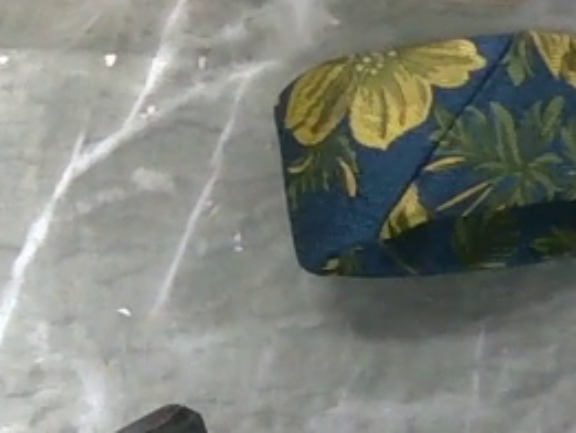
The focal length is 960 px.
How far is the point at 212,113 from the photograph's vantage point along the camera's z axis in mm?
231

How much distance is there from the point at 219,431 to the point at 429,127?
0.283 ft

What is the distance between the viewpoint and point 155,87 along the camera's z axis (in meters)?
0.232

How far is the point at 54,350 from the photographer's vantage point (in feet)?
0.723

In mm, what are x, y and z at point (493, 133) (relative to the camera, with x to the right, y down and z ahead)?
(40, -16, 182)

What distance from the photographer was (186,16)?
0.235 m

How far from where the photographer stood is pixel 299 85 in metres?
0.193

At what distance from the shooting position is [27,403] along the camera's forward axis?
0.218m

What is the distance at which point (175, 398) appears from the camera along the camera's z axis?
219 mm

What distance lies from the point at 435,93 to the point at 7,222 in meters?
0.102

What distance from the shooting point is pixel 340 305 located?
22.4 cm

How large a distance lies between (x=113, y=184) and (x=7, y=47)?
0.038 m

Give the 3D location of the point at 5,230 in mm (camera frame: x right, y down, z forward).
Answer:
(-61, 4, 225)

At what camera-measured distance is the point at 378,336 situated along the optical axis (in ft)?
0.731

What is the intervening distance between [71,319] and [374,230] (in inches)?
3.09

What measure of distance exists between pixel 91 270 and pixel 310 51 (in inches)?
2.82

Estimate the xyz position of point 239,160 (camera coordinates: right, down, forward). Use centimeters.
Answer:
(-1.0, -1.3, 22.9)
